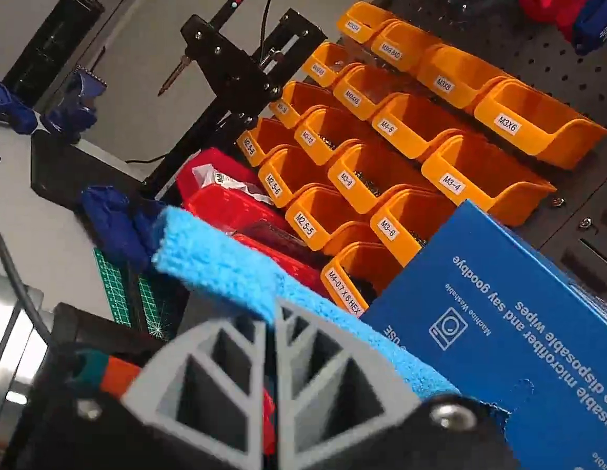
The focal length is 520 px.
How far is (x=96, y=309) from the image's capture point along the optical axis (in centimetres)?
51.7

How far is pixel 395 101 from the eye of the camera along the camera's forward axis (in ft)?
1.926

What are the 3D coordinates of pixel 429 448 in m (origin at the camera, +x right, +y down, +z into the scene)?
(0.017, 0.030, 0.072)

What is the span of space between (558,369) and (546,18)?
0.481m

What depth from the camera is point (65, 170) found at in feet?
2.155

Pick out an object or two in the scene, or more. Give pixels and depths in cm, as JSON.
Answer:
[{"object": "shop towel", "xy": [223, 271], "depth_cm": 10.8}]

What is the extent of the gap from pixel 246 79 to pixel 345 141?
153mm

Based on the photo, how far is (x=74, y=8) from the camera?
2.054 ft

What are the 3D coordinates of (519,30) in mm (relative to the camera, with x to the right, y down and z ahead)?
(269, -246, 600)

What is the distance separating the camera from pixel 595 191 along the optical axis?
0.476 meters

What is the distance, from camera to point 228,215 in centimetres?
59.1

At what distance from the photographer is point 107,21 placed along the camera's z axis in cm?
207.6

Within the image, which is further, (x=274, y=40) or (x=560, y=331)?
(x=274, y=40)

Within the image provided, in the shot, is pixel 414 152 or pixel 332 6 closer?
pixel 414 152

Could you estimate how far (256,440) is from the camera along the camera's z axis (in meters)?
0.079

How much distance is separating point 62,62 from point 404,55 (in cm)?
47.0

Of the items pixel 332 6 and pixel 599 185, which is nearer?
pixel 599 185
